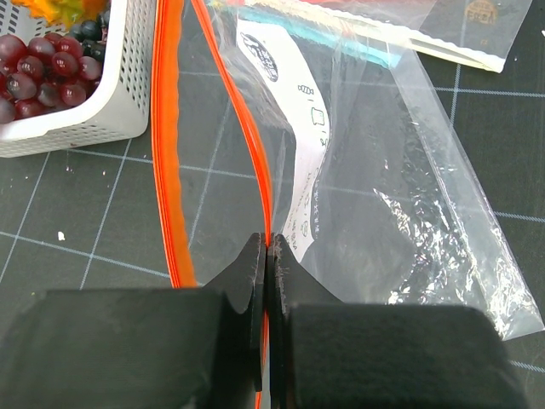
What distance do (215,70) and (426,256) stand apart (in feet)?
0.92

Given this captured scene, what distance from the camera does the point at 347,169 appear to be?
29.8 centimetres

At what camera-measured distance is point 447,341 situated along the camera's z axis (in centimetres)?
3.2

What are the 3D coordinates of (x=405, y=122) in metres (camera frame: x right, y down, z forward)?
(0.118, -0.073, 0.298)

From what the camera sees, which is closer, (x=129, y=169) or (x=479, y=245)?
(x=479, y=245)

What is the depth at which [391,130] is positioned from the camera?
299mm

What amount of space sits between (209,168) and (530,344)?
299mm

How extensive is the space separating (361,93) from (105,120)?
0.23 metres

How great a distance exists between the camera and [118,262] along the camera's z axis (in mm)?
328

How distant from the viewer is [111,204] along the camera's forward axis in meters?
0.35

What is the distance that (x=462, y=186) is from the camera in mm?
273

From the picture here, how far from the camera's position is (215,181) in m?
0.33

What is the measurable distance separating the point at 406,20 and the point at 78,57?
308mm

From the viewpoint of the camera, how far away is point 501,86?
11.26 inches

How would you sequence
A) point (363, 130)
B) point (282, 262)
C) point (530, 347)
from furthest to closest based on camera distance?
point (363, 130)
point (530, 347)
point (282, 262)

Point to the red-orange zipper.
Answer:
[256, 163]

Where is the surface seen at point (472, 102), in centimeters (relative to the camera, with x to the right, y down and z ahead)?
(17.3, -8.8, 28.8)

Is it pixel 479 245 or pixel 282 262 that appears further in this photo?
pixel 479 245
